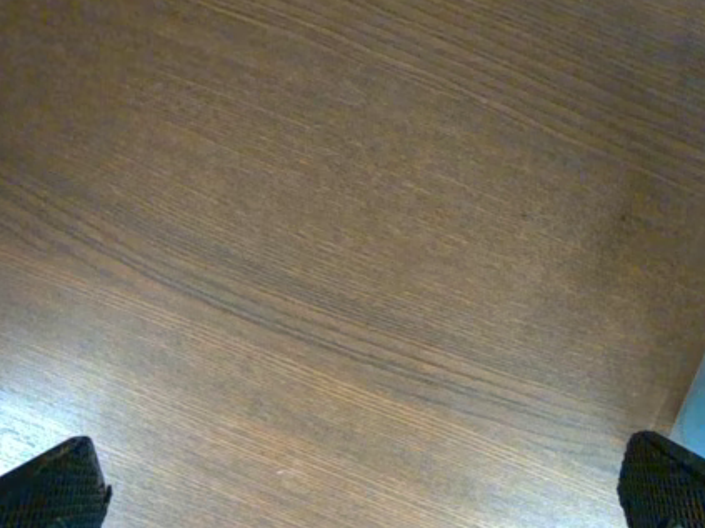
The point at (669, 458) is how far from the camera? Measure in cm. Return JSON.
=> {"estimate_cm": 8.0}
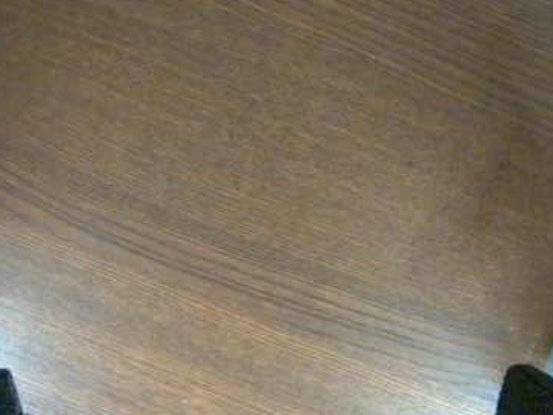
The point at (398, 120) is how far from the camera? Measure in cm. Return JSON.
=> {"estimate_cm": 31.1}
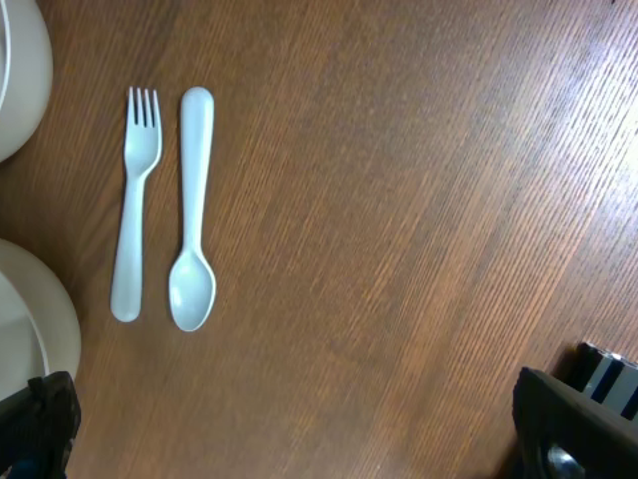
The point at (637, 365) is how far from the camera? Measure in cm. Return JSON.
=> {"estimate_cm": 27.9}
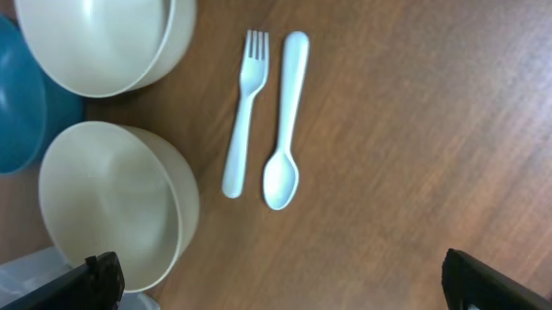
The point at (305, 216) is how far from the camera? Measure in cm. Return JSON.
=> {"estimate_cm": 30.7}
